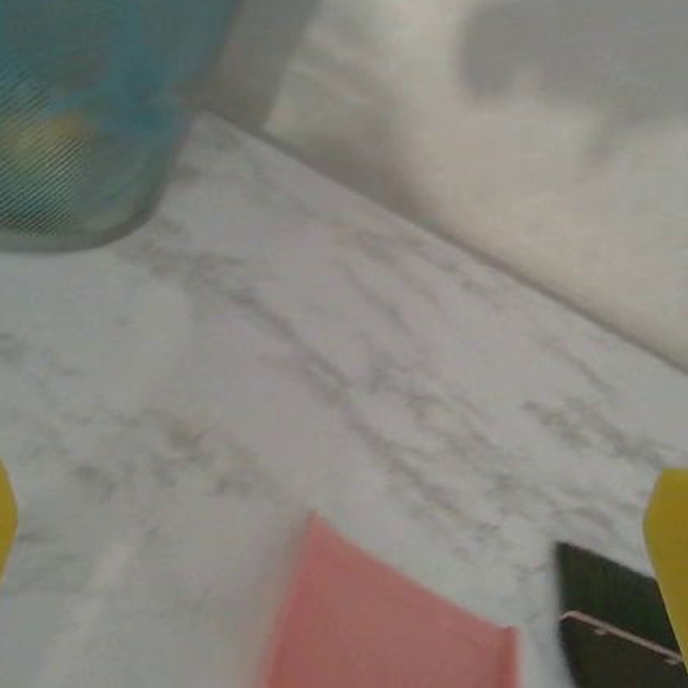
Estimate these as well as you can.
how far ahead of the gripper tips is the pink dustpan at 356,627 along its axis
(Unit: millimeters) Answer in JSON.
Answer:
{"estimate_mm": 139}
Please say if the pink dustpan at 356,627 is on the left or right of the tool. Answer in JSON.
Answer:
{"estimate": "right"}
